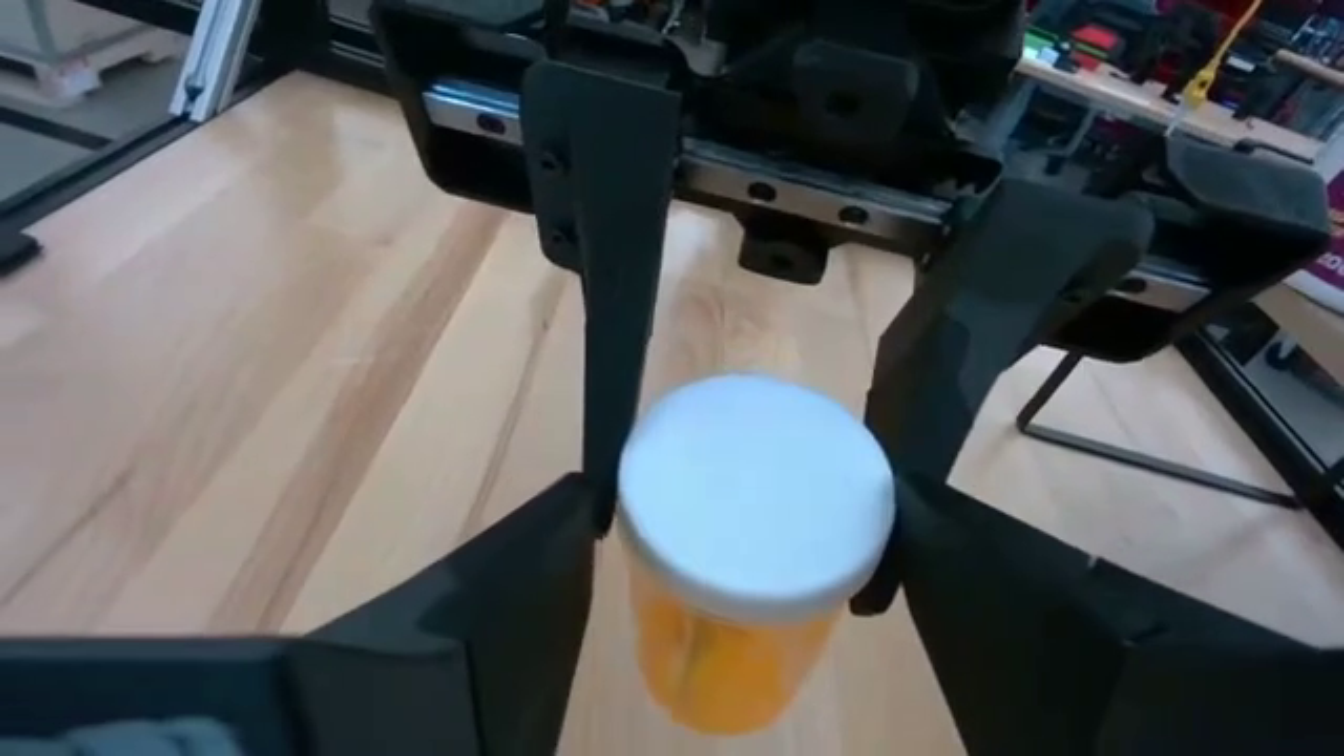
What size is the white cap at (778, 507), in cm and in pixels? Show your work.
True span ≈ 4.2 cm
Edges: (622, 455), (885, 543)
Apparent span = √((885 - 622)² + (543 - 455)²) = 277 px
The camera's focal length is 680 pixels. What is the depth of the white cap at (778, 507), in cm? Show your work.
Distance from the camera = focal length × true span / apparent span = 680 × 4.2 / 277 = 10.3 cm
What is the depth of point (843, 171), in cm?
14.9
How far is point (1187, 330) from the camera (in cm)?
15.4
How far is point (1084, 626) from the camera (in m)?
0.062
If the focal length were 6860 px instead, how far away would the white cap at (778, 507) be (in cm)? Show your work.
Distance from the camera = focal length × true span / apparent span = 6860 × 4.2 / 277 = 104.0 cm
